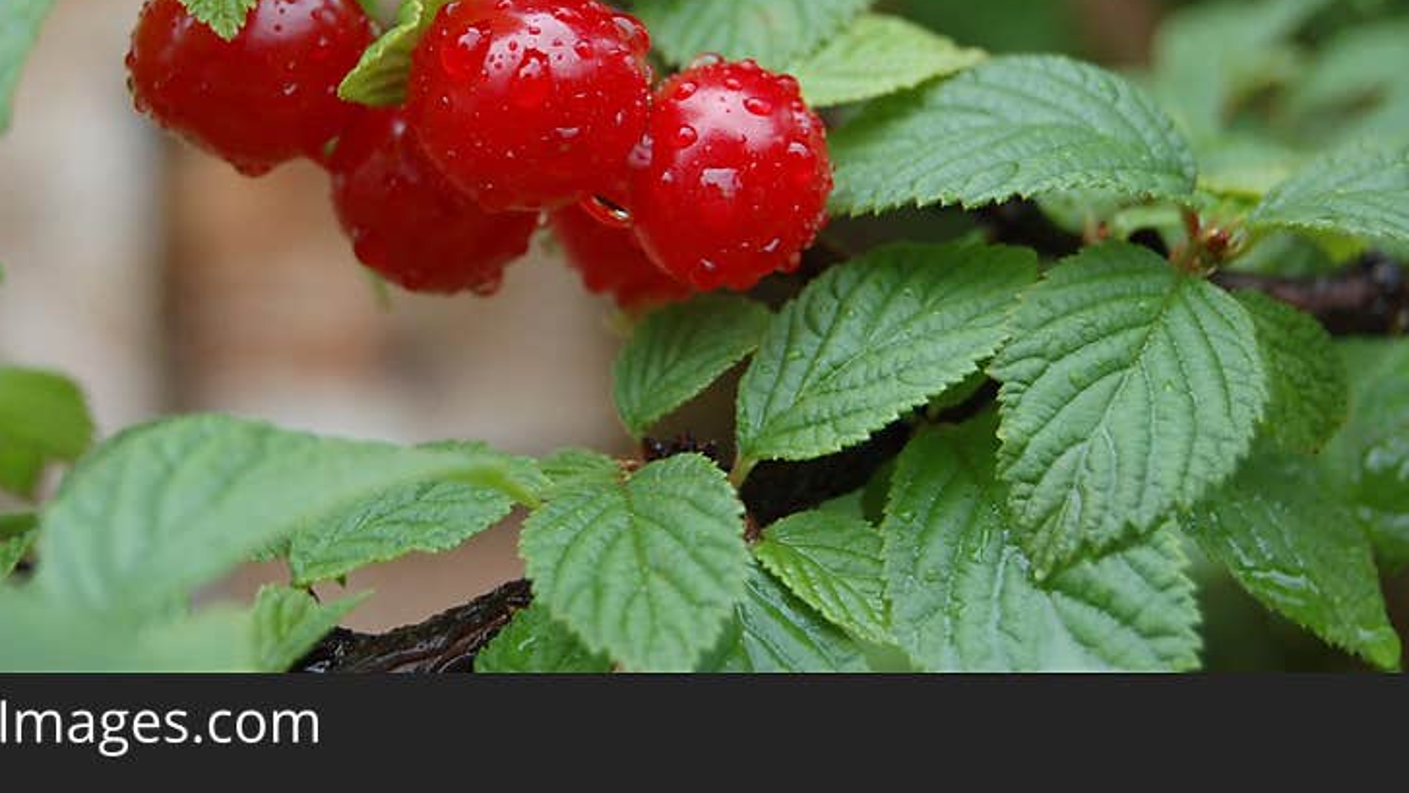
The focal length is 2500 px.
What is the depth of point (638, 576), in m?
0.120
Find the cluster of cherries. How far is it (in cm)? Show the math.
Position in the image: (504, 132)
Edge pixels: (126, 63), (824, 202)
Size in the image = sqrt((824 - 126)^2 + (202 - 63)^2) = 712 px
True size ≈ 3.9 cm
Distance = focal length * true size / size in the image = 2500 * 3.9 / 712 = 13.7 cm
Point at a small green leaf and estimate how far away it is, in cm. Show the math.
Position in the image: (218, 505)
Edge pixels: (43, 543), (512, 462)
Size in the image = sqrt((512 - 43)^2 + (543 - 462)^2) = 476 px
True size ≈ 2.0 cm
Distance = focal length * true size / size in the image = 2500 * 2.0 / 476 = 10.5 cm
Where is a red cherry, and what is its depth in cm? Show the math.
Position in the image: (530, 92)
Edge pixels: (409, 117), (650, 68)
Size in the image = sqrt((650 - 409)^2 + (117 - 68)^2) = 246 px
True size ≈ 1.3 cm
Distance = focal length * true size / size in the image = 2500 * 1.3 / 246 = 13.2 cm
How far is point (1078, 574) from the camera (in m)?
0.125
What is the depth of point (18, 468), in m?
0.169
